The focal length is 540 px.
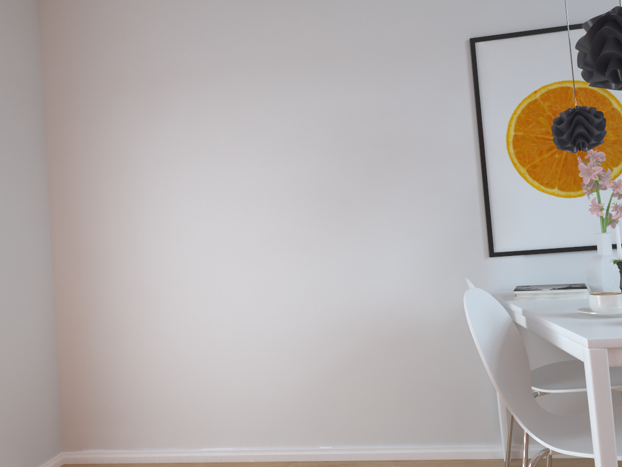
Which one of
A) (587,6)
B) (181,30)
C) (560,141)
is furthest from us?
(181,30)

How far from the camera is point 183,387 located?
9.11ft

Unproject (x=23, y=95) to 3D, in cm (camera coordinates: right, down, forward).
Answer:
(-141, -69, 280)

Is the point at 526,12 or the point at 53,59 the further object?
the point at 53,59

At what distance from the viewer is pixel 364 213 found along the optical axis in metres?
2.66

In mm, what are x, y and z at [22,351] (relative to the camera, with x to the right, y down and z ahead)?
(-1333, 604, 2632)

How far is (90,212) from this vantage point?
9.50ft

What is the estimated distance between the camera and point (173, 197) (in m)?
2.82

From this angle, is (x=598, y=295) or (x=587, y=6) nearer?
(x=598, y=295)

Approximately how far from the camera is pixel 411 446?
8.48ft

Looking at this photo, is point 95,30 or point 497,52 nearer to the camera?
point 497,52

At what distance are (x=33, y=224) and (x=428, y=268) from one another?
79.7 inches

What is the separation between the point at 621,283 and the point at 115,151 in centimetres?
241

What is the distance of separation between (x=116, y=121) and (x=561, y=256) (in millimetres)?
2339

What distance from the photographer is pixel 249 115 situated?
277cm

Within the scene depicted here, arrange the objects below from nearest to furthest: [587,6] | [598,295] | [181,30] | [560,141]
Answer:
[598,295]
[560,141]
[587,6]
[181,30]

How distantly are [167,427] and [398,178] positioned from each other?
68.3 inches

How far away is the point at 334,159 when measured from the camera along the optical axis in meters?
2.69

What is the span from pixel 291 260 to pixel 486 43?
141 cm

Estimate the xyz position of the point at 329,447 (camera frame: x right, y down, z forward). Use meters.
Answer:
(0.17, 1.08, 2.65)

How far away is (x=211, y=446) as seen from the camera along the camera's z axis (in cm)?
275

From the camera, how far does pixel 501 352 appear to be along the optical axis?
66.7 inches

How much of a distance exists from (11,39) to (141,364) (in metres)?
1.79
